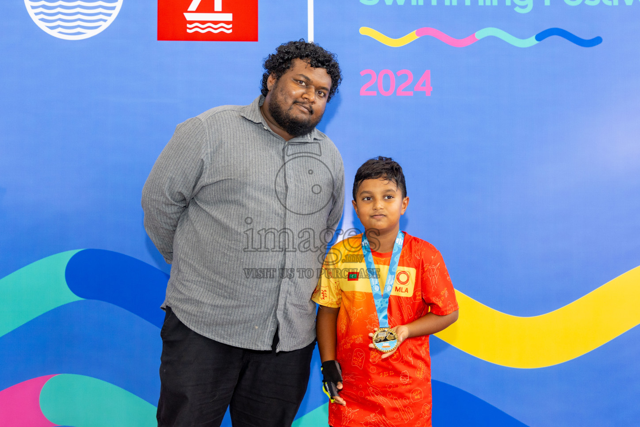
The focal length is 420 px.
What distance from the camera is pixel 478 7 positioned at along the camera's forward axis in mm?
2320

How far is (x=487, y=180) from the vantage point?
234 cm

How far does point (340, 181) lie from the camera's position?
1.81 meters

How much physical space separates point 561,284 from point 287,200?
1678mm

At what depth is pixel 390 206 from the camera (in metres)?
1.57

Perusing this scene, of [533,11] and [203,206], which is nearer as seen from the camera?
[203,206]

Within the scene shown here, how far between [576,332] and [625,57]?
1.54 meters

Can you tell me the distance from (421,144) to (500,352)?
47.0 inches

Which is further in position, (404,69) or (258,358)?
(404,69)

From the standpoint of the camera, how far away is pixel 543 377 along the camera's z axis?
2.31m

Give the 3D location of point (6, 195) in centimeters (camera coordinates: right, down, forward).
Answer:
(-165, -9, 220)

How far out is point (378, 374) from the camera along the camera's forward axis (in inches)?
59.4

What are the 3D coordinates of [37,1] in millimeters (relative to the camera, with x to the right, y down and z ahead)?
(-1494, -1120, 2207)

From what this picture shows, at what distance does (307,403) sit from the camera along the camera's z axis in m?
2.28

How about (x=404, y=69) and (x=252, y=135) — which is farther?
(x=404, y=69)

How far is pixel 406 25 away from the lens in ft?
7.56

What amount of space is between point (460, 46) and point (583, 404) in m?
2.04

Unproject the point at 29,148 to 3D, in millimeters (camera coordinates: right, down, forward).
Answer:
(-1537, -341, 2212)

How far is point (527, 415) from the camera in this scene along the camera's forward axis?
2.31 m

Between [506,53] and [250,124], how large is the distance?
5.15ft

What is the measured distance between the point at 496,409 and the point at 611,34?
214 cm
